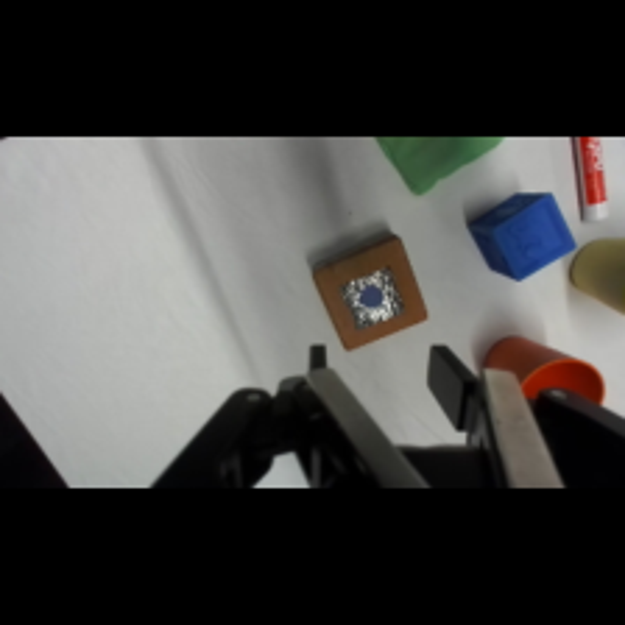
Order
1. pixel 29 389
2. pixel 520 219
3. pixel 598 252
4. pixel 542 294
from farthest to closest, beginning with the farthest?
pixel 29 389 > pixel 542 294 > pixel 598 252 > pixel 520 219

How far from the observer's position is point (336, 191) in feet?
1.10

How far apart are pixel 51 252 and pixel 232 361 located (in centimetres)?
22.1

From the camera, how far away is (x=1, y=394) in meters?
0.41

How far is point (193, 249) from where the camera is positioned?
352mm

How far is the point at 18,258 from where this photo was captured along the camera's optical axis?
357mm

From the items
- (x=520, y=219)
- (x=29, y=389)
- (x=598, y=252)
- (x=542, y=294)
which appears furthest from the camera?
(x=29, y=389)

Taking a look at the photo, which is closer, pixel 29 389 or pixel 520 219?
pixel 520 219

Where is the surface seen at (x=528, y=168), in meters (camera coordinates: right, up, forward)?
(0.208, 0.144, 0.327)

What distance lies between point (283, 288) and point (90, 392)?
0.27 m

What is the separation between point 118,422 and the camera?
1.361ft

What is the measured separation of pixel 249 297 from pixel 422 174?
8.39 inches

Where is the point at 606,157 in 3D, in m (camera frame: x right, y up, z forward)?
(0.281, 0.153, 0.324)

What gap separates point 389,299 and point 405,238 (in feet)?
0.23

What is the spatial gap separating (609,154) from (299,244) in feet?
1.01

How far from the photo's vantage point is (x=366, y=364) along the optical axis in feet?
1.27

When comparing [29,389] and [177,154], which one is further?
[29,389]

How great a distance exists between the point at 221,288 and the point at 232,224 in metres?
0.07

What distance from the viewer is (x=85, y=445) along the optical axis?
42.5cm

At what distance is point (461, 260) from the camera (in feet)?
1.16

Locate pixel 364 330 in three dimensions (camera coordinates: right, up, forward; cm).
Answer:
(5.0, -1.4, 33.8)

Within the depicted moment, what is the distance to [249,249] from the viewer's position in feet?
1.15

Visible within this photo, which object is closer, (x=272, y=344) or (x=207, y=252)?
(x=207, y=252)
